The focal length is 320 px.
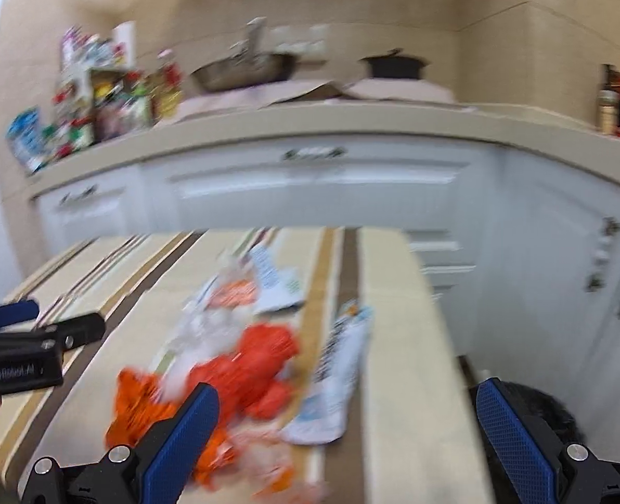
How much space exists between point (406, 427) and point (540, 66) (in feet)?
2.873

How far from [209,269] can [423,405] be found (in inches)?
13.31

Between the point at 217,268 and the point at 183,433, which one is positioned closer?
the point at 183,433

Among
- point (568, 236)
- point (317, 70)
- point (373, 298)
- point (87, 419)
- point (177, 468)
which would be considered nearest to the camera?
point (177, 468)

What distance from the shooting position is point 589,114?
57.9 centimetres

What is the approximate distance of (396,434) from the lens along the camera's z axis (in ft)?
0.603

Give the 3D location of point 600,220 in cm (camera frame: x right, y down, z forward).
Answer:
(42.2, -6.8, 32.6)

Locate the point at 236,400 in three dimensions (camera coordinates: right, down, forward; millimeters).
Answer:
(-50, 95, 189)

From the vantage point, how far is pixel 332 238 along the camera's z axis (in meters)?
0.508

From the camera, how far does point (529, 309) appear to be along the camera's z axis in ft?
1.749

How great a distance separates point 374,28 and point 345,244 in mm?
971

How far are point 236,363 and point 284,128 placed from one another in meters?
0.506

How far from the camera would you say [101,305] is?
377 mm

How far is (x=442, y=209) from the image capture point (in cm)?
67.3

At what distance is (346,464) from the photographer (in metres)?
0.167

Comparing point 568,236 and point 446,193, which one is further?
point 446,193

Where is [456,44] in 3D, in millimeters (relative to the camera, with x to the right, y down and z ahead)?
(523, -831, 949)

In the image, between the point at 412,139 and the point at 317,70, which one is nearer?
the point at 412,139

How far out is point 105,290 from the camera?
1.366ft

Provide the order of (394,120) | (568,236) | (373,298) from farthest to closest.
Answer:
1. (394,120)
2. (568,236)
3. (373,298)

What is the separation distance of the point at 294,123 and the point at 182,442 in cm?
59.7

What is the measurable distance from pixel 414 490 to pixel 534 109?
84.6 centimetres

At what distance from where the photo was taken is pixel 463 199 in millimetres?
661
